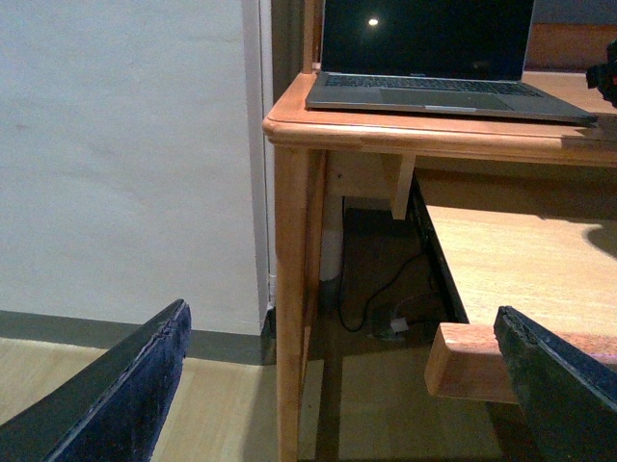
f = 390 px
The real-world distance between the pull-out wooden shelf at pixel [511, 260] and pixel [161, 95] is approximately 0.615 m.
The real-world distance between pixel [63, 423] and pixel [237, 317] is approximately 0.895 m.
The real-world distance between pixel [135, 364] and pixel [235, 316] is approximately 0.882 m.
